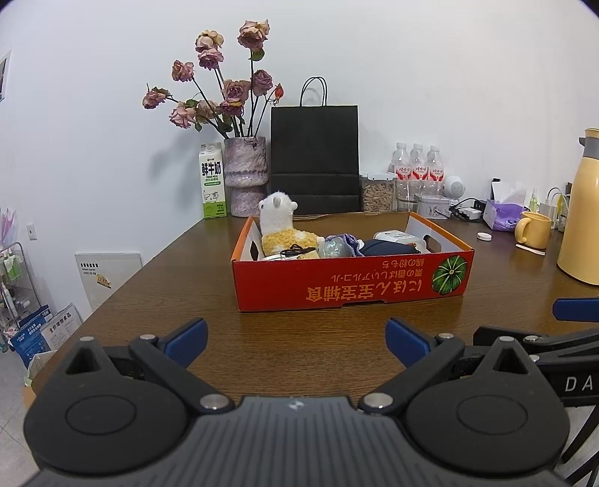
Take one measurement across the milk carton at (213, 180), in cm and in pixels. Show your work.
Real span ≈ 7.3 cm
Edges: (200, 182), (224, 180)
Span in pixels = √((224 - 200)² + (182 - 180)²) = 24 px
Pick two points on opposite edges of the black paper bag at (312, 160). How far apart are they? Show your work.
Real span ≈ 25.7 cm
Edges: (269, 162), (358, 158)
Span in pixels = √((358 - 269)² + (162 - 158)²) = 89 px
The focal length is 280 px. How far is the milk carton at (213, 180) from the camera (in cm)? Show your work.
Depth = focal length · real span / span in pixels = 280 · 7.3 / 24 = 85.2 cm
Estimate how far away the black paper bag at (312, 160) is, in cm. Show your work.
Depth = focal length · real span / span in pixels = 280 · 25.7 / 89 = 80.9 cm
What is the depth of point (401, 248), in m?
0.385
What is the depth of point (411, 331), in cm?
11.3
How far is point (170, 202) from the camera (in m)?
0.942
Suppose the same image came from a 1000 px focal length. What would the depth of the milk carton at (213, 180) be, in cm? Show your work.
Depth = focal length · real span / span in pixels = 1000 · 7.3 / 24 = 304.2 cm
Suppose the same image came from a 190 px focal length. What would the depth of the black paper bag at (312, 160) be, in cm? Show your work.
Depth = focal length · real span / span in pixels = 190 · 25.7 / 89 = 54.9 cm
